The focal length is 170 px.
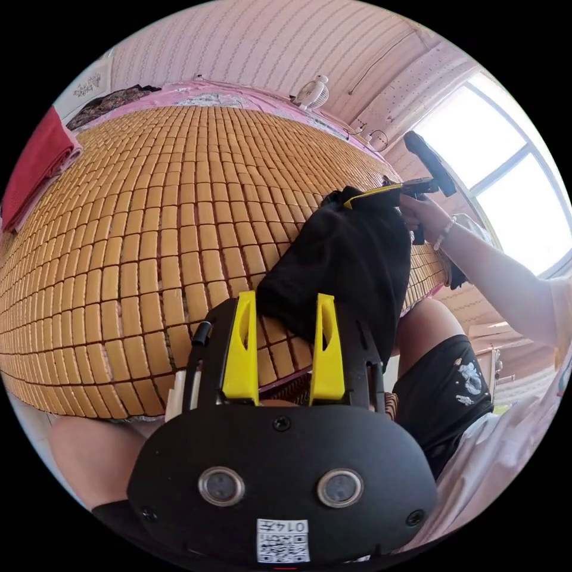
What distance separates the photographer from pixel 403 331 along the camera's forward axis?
1.159 feet

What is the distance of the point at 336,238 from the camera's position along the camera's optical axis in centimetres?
17.8

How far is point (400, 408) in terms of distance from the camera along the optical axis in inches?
8.51

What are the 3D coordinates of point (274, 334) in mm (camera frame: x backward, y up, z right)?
(-163, -43, -15)

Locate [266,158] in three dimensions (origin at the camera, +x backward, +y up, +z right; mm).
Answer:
(-276, 269, -47)

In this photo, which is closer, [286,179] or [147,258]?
[147,258]

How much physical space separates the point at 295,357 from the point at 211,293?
0.11m

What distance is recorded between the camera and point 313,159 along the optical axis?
35.8 centimetres

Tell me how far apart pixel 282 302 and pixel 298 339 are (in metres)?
0.04

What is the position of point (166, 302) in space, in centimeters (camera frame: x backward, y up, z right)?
(-12.8, -1.1, -11.1)

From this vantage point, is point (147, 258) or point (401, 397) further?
point (401, 397)

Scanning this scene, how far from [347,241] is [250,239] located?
11.1 cm

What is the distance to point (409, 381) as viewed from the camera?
0.24 m

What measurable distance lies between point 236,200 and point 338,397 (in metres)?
0.24

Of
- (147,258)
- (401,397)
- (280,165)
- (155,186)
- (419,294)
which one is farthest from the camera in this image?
(419,294)

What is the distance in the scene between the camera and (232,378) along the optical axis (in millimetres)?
64

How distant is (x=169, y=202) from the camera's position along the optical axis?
15.9cm

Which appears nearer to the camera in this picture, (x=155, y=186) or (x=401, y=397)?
(x=155, y=186)

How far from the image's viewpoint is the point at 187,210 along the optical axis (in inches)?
6.58

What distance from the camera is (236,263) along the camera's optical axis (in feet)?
0.56

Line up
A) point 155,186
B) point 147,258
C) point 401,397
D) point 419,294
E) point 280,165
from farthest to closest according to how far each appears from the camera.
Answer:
1. point 419,294
2. point 280,165
3. point 401,397
4. point 155,186
5. point 147,258

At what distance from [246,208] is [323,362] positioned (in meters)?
0.21
